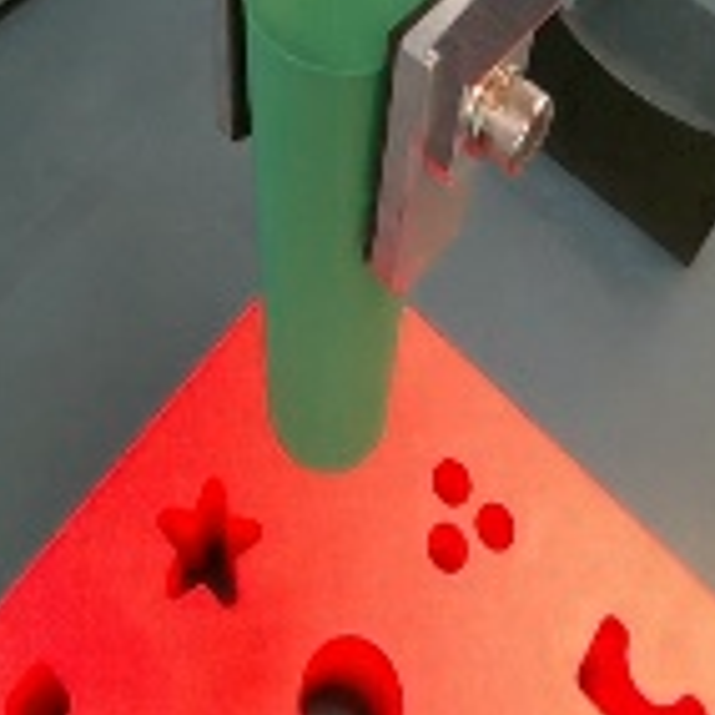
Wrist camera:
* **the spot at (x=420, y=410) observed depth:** 12.3 in
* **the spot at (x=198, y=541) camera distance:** 12.0 in
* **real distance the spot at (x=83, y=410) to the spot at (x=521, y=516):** 7.6 in
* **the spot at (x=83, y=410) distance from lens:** 13.7 in
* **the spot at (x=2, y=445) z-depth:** 13.2 in
